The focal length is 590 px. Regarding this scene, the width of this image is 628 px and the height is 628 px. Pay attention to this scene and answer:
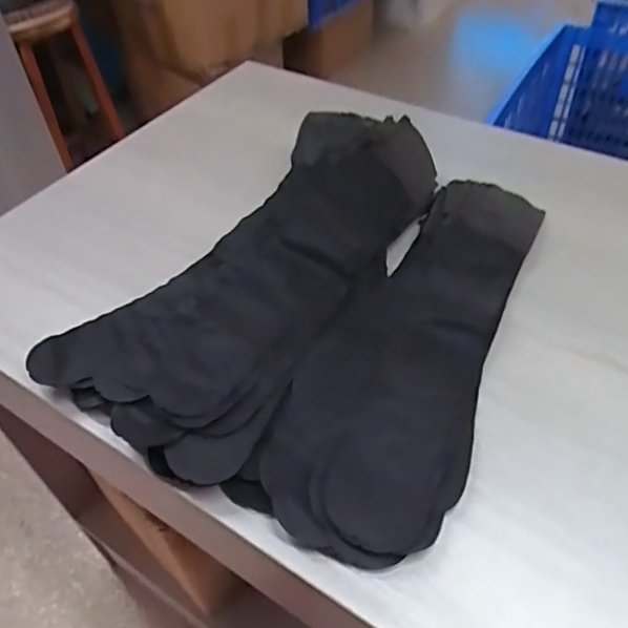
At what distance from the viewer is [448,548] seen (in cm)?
40.3

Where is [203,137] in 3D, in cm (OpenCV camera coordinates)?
(-14.5, -23.2, 77.0)

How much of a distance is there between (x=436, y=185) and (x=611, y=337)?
247 mm

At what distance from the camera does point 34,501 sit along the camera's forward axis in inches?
46.63

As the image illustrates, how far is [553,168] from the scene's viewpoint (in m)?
0.652

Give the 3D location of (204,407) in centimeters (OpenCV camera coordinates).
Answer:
(-8.3, 7.1, 44.4)

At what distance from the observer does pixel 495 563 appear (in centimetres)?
39.8

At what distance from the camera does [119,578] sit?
108.5 centimetres

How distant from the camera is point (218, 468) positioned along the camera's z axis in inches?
16.46

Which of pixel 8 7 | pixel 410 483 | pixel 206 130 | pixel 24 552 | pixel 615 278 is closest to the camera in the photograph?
pixel 410 483

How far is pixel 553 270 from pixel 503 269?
57 millimetres

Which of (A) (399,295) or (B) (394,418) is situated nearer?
(B) (394,418)

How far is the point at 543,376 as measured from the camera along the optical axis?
1.611 ft

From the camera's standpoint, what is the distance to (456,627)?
0.373 meters

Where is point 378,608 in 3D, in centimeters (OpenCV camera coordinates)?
(4.2, 19.2, 38.2)

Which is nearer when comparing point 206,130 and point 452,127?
point 452,127

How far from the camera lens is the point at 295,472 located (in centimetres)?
41.9

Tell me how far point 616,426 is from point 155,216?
0.497m

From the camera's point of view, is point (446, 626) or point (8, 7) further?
point (8, 7)

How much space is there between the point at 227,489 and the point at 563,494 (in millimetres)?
246

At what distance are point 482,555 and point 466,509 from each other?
3.1cm

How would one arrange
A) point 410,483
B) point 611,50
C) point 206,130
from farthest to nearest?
1. point 611,50
2. point 206,130
3. point 410,483

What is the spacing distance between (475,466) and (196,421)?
21.0 cm
